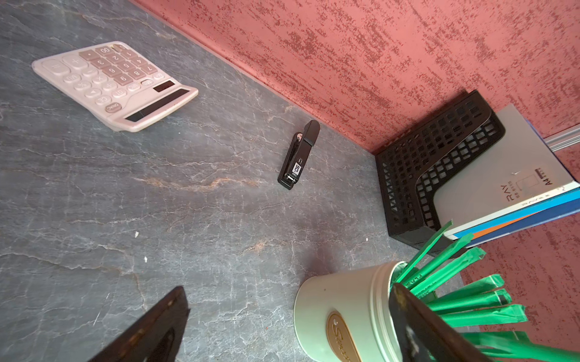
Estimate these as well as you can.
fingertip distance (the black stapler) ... 33.3 cm
